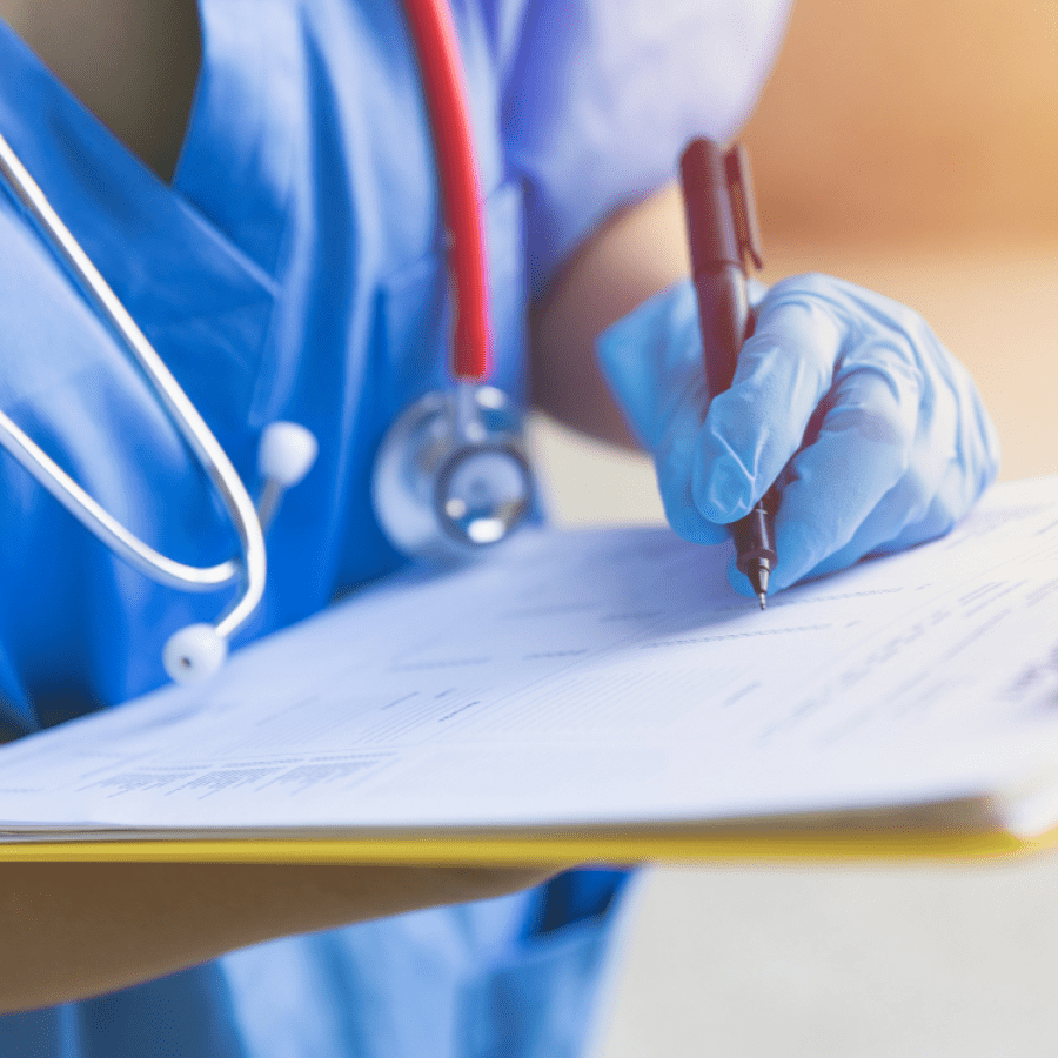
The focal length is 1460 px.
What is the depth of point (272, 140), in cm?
42.9
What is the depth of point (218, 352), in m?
0.437
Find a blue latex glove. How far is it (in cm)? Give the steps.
Position in the image: (807, 423)
Edges: (605, 374), (997, 469)
Size in the image = √((997 - 605)² + (469 - 374)²) = 403 px
Actual size ≈ 10.7 cm
Depth = focal length × actual size / size in the image = 1460 × 10.7 / 403 = 38.8 cm
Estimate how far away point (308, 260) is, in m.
0.454
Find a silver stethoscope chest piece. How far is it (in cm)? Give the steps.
Position in the image: (453, 474)
Edges: (415, 554), (493, 389)
Size in the image = √((493 - 415)² + (554 - 389)²) = 183 px
Actual size ≈ 6.0 cm
Depth = focal length × actual size / size in the image = 1460 × 6.0 / 183 = 47.9 cm
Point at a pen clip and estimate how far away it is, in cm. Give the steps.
Position in the image: (743, 205)
Edges: (734, 146), (757, 267)
Size in the image = √((757 - 734)² + (267 - 146)²) = 123 px
Actual size ≈ 3.5 cm
Depth = focal length × actual size / size in the image = 1460 × 3.5 / 123 = 41.5 cm
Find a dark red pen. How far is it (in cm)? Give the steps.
Position in the image: (725, 307)
Edges: (708, 141), (761, 607)
Size in the image = √((761 - 708)² + (607 - 141)²) = 469 px
Actual size ≈ 12.8 cm
Depth = focal length × actual size / size in the image = 1460 × 12.8 / 469 = 39.8 cm
